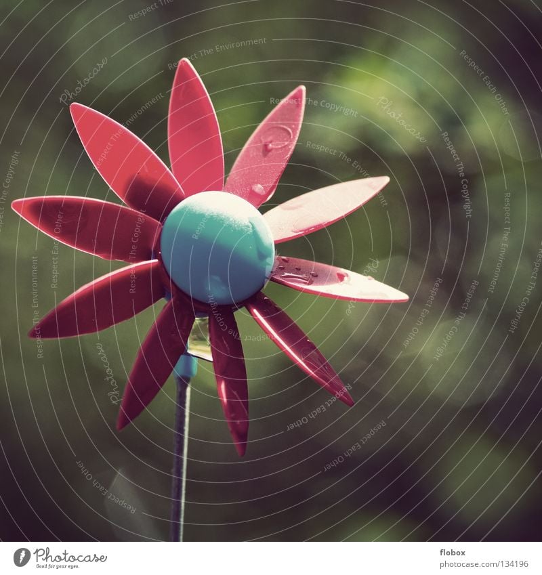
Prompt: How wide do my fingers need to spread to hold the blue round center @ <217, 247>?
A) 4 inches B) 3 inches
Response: B) 3 inches

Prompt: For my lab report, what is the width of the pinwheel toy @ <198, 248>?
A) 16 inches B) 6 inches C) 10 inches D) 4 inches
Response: C) 10 inches

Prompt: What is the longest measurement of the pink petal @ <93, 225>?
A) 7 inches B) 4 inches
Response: B) 4 inches

